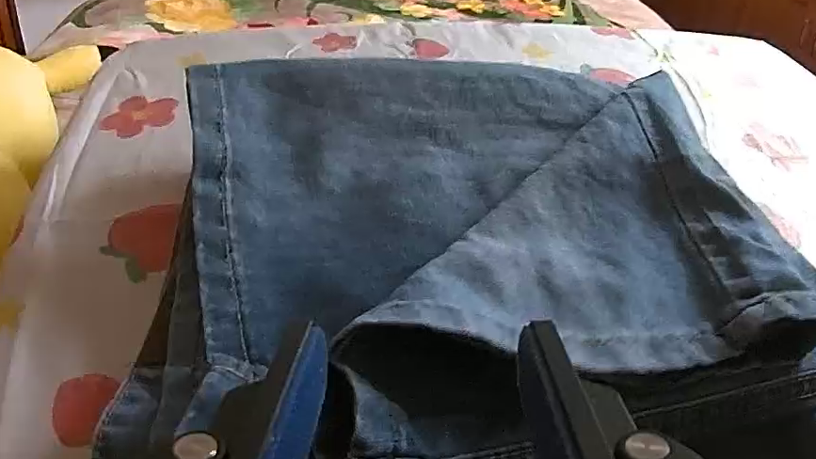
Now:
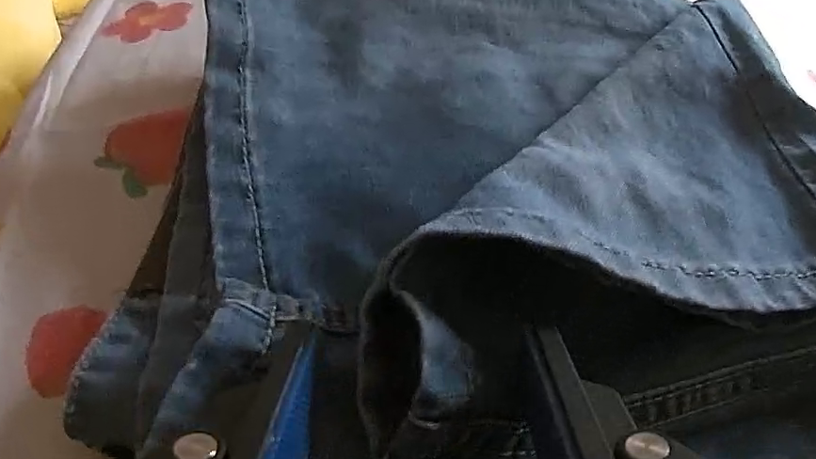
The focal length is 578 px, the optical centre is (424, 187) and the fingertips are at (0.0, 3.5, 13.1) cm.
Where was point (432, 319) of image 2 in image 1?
[364, 385]
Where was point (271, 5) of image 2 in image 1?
[245, 123]
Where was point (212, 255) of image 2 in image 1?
[203, 335]
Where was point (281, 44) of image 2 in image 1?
[255, 156]
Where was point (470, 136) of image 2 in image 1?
[411, 232]
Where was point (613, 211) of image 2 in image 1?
[522, 294]
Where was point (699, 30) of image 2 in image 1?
[624, 118]
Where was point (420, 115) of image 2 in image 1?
[370, 214]
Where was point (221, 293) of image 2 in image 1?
[211, 364]
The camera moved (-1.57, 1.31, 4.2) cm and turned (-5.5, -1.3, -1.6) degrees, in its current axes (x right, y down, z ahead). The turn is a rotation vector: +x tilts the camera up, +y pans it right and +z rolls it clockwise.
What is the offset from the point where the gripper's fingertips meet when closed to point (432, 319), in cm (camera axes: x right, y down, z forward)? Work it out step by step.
In image 1: (364, 385)
Lens distortion: small
Corrected for the turn = (364, 385) rotated by (5.5, 1.3, 1.6) degrees = (374, 323)
Shift in x = 374 - 432 = -58 px
Pixels from centre = 374 - 424 = -50 px
Depth = (focal length * move right - pixels from centre * move ahead) / shift = (578 * (-1.57) - (-50) * 4.2) / (-58) = (-907.46 - (-210)) / (-58) = -697.46 / (-58) = 12.0 cm
Right of the camera = (x - centre x) * depth / focal length = (432 - 424) * 12.0 / 578 = 0.2 cm
Down from the camera = (y - centre y) * depth / focal length = (319 - 187) * 12.0 / 578 = 2.7 cm
Offset = (right, down, depth) - fingertips = (0.2, 2.7, 12.0) - (0.0, 3.5, 13.1) = (0.2, -0.8, -1.1) cm
Between the fingers? yes
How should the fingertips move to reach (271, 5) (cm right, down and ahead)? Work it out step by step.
In image 1: (245, 123)
Lens distortion: too large to triangulate
Estimated depth ≈ 19.4 cm
Right of the camera ≈ -5.5 cm
Down from the camera ≈ -6.5 cm
Offset = (right, down, depth) - fingertips = (-5.5, -6.5, 19.4) - (0.0, 3.5, 13.1) = (-5.5, -10.0, 6.3) cm
Between the fingers? no
